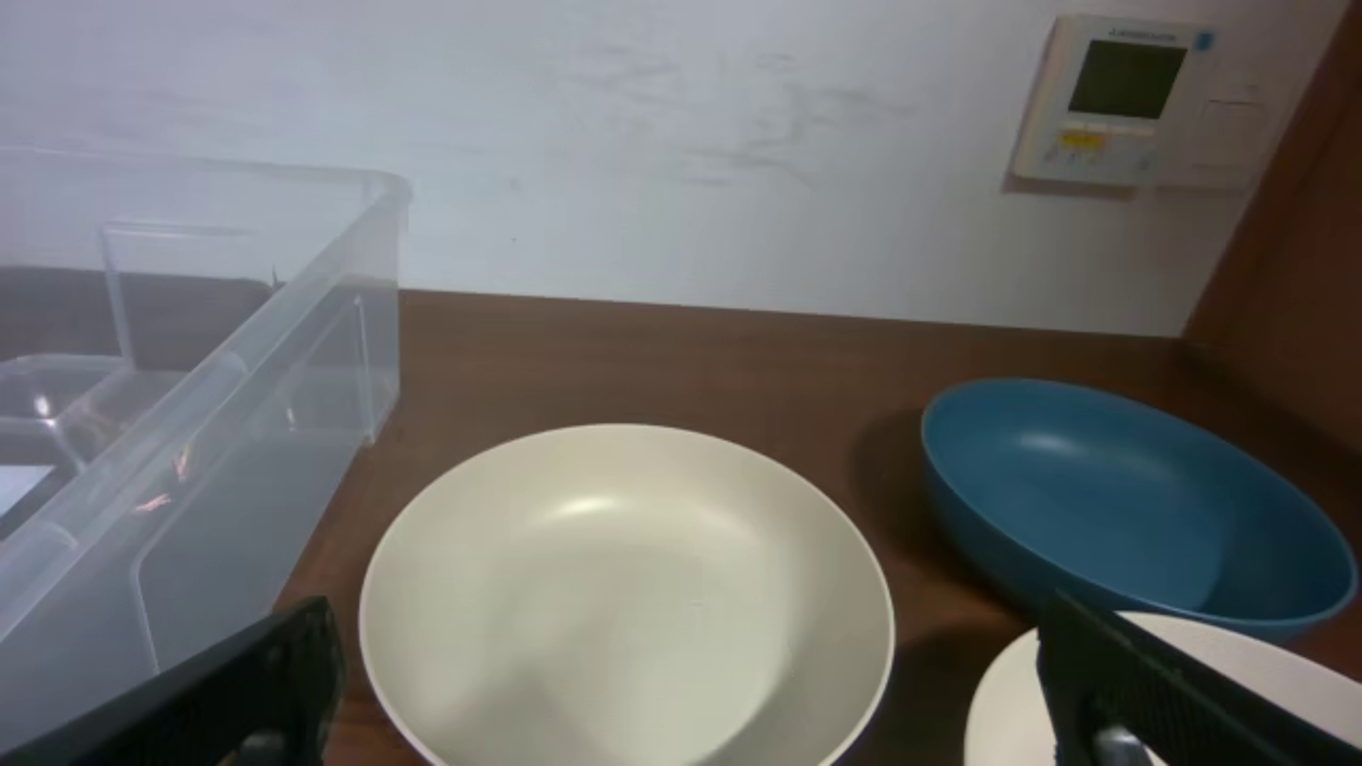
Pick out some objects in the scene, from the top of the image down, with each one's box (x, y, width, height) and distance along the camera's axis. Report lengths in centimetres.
white wall thermostat: [1013, 15, 202, 170]; 55.5 cm
clear plastic container: [0, 151, 409, 600]; 43.3 cm
blue bowl: [921, 379, 437, 264]; 42.0 cm
white plate: [360, 426, 534, 340]; 32.2 cm
white plate: [964, 613, 398, 153]; 24.0 cm

